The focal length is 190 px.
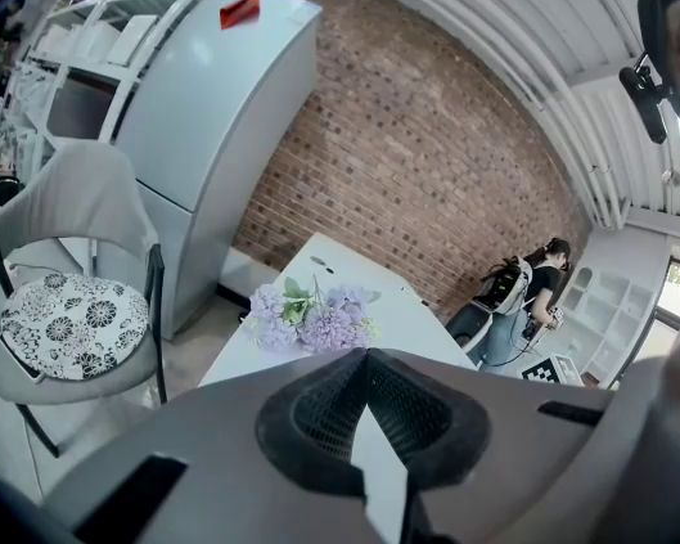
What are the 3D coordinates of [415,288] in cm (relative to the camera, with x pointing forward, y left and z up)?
(139.2, -56.5, -13.2)

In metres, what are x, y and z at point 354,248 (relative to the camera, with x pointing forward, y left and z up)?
(1.262, -0.091, 0.151)

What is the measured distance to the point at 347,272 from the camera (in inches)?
27.52

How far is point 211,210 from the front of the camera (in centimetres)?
69.2

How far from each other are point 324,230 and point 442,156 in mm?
935

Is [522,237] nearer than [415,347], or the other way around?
[415,347]

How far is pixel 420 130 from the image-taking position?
98.6cm

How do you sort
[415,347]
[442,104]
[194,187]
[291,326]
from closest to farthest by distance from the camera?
[291,326] → [415,347] → [194,187] → [442,104]

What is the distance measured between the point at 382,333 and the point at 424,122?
1.296 meters

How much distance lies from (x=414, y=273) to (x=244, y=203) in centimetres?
119.7

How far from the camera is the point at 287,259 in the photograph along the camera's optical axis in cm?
126.9

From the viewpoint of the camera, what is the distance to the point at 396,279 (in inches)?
40.14

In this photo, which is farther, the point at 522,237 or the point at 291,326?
the point at 522,237

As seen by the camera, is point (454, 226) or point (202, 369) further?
point (454, 226)

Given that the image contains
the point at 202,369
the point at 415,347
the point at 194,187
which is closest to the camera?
the point at 415,347

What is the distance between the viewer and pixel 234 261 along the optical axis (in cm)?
123.8

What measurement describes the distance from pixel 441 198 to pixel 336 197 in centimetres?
71.5

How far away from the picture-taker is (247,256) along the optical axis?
1248 mm

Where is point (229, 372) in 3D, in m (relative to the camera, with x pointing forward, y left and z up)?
(0.183, 0.116, -0.105)

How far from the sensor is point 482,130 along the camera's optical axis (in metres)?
0.964

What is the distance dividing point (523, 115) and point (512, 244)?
3.766 feet

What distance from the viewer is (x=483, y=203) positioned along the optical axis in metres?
1.170

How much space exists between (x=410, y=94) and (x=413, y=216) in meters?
0.818
